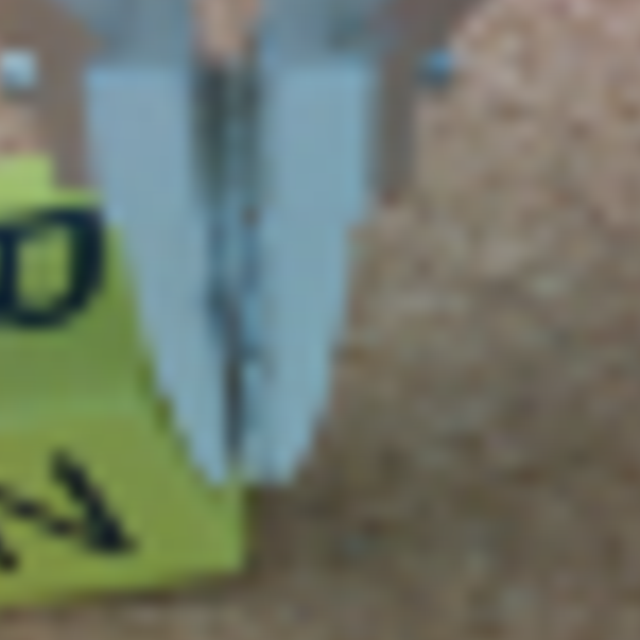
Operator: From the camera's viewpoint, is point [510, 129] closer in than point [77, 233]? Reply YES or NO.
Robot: NO.
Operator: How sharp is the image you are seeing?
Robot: It is very blurry and low in resolution, so fine details are lost.
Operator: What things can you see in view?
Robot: Pale blue gripper fingers, yellow-green object with dark markings, speckled brown surface
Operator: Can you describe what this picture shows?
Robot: Pale blue gripper fingers point down over a mottled brown surface, next to a yellow-green object with dark markings at the left.
